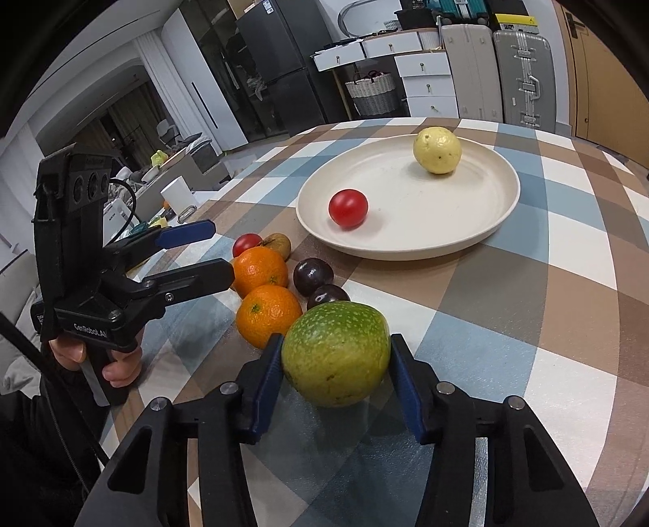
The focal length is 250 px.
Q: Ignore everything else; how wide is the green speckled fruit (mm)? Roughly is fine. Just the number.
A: 47
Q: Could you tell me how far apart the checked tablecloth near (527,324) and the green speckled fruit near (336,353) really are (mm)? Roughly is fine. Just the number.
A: 116
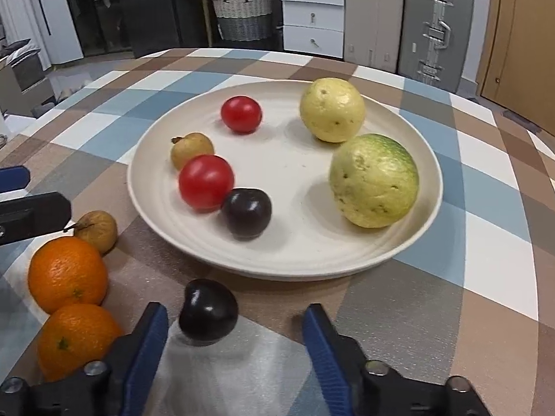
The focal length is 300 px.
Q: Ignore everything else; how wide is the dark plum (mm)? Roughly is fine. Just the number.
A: 25
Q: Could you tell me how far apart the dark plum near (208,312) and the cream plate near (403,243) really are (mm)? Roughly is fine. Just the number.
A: 94
